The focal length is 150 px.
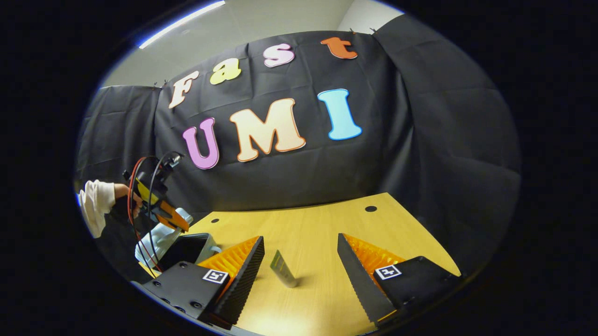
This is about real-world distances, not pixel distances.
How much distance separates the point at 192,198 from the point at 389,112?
137.7 centimetres

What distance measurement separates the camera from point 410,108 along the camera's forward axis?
606 millimetres

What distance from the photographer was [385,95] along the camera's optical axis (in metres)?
0.622

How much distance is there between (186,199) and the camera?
84.3 centimetres

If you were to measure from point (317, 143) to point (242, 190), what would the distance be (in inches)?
19.75

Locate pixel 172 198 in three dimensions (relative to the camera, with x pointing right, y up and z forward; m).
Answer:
(-0.988, -0.219, 0.839)

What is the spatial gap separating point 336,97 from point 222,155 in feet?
2.306

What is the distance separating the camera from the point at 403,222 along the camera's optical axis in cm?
41.1

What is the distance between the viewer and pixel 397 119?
2.097 ft

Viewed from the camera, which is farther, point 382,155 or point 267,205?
point 267,205

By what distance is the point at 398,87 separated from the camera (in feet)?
1.972

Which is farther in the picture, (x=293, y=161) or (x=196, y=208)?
(x=196, y=208)

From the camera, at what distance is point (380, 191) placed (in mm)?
743

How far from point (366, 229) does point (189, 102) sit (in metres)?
1.286

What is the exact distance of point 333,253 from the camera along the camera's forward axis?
0.387 m

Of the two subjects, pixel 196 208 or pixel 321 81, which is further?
pixel 196 208

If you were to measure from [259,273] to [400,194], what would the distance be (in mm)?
832

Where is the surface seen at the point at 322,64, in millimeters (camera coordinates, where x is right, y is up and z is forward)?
(138, 725, 645)

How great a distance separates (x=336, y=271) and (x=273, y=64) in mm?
1151

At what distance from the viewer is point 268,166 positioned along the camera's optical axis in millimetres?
750

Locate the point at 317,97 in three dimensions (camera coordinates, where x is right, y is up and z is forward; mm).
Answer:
(98, 443, 681)
